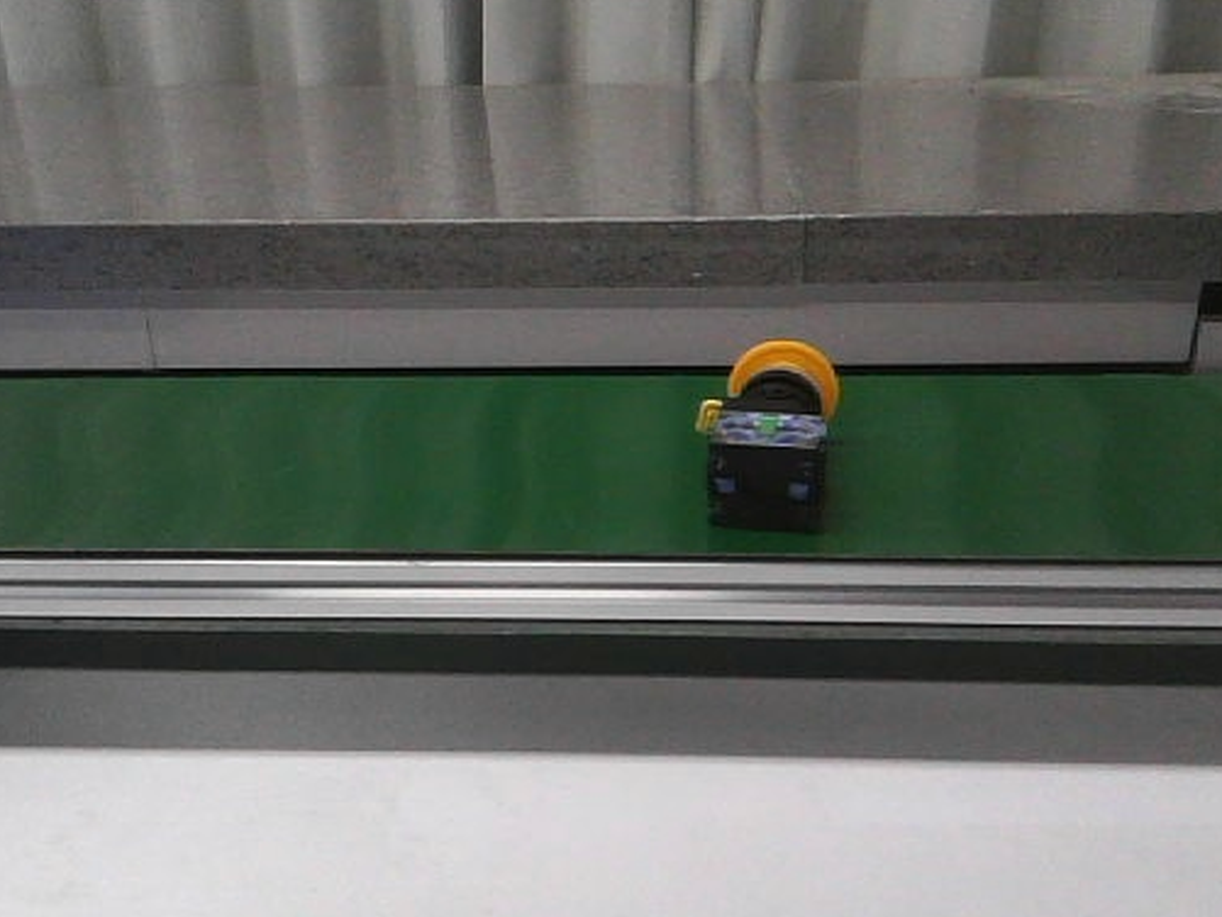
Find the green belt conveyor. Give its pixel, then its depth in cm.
(503, 498), 39.1 cm
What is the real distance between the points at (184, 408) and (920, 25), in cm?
100.2
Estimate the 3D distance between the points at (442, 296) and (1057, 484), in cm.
39.5
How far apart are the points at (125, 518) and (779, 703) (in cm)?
22.1
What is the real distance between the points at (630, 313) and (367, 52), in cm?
75.6
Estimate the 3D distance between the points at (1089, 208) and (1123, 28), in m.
0.704
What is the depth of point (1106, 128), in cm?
124.2
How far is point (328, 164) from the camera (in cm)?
128.3
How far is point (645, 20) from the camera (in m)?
1.200
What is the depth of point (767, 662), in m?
0.424
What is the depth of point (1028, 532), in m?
0.357
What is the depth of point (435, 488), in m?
0.400
